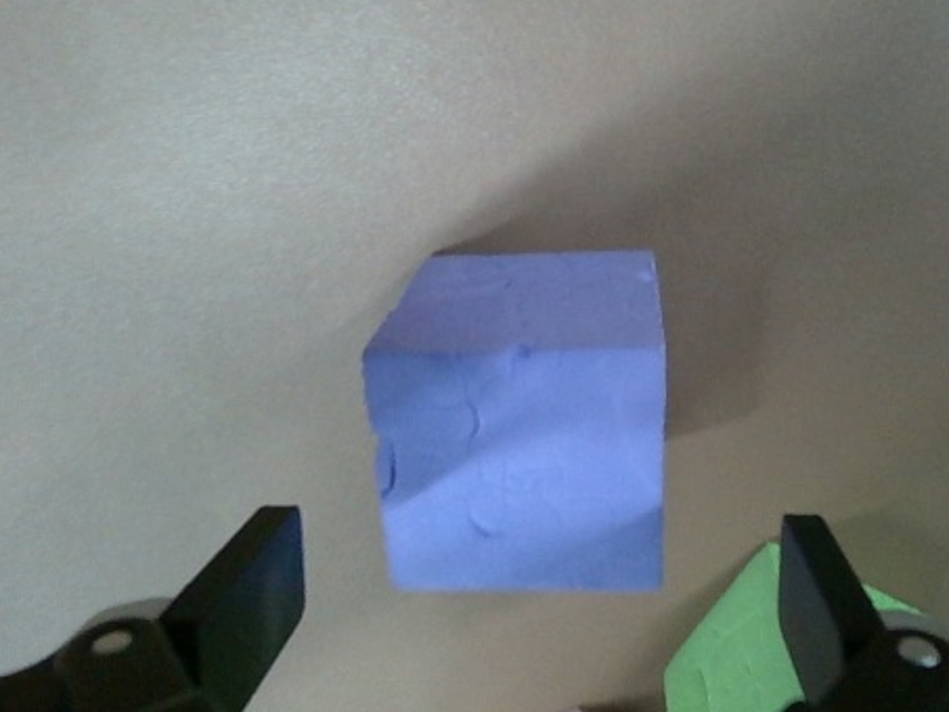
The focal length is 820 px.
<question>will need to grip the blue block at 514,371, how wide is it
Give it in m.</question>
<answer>0.059 m</answer>
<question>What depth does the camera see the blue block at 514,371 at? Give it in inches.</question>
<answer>6.3 in</answer>
